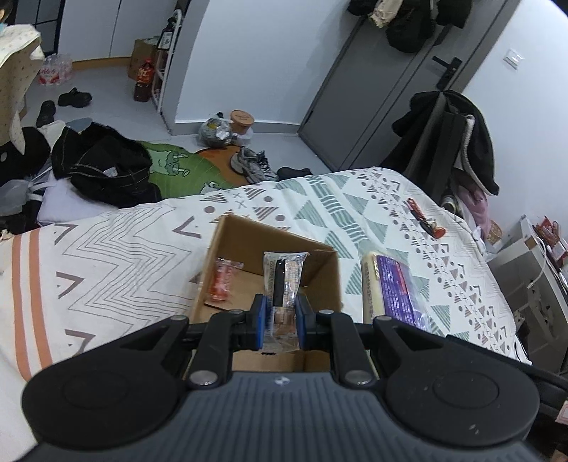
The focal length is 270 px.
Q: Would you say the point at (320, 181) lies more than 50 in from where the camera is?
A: Nope
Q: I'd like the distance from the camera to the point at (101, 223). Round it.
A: The camera is 0.32 m from the point at (101, 223).
